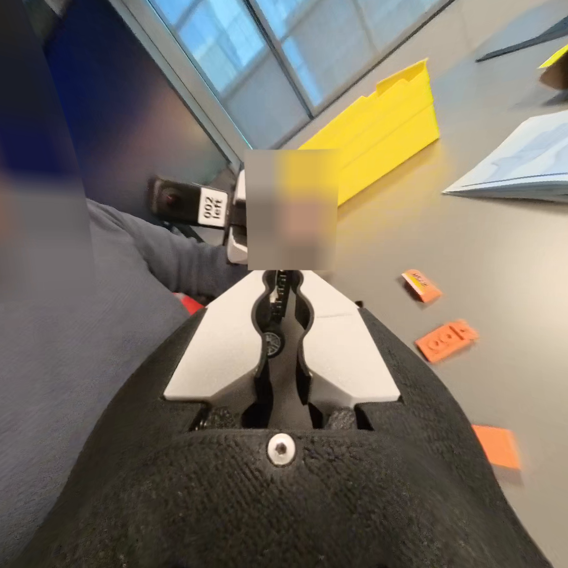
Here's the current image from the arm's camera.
I'm trying to figure out if pixel x=338, y=67 or the grey sleeve @ x=183, y=260 is closer to the camera. Which?
grey sleeve @ x=183, y=260

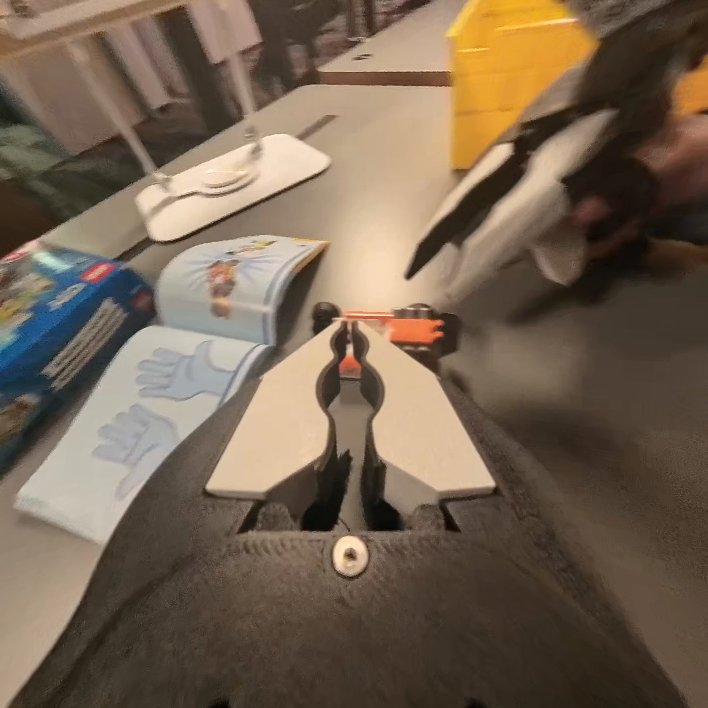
I'm trying to figure out if the car @ x=415, y=333 or pixel x=1, y=119 is closer to the camera. Which?
car @ x=415, y=333

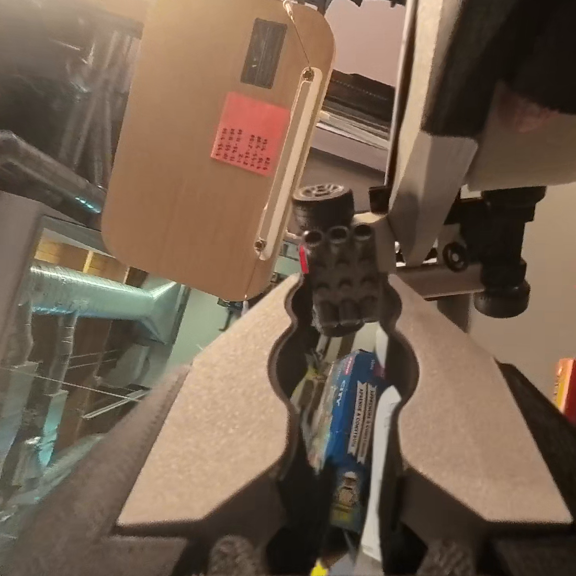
I'm trying to figure out if pixel x=136, y=172 or pixel x=66, y=353 is closer to the camera. Which?
pixel x=136, y=172

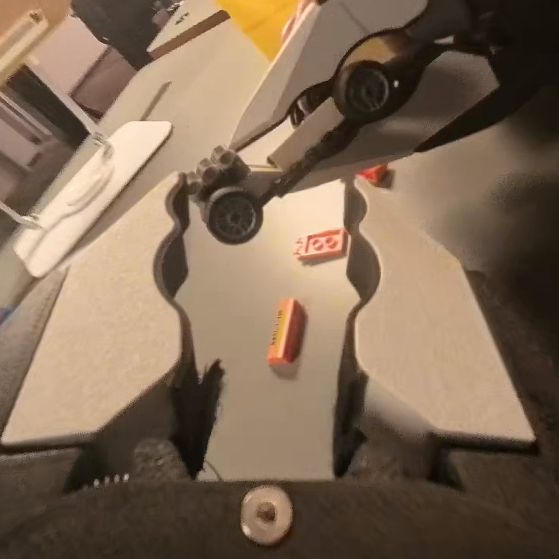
I'm trying to figure out if pixel x=454, y=383 or the grey table @ x=248, y=403 is closer to the camera. Which?
pixel x=454, y=383

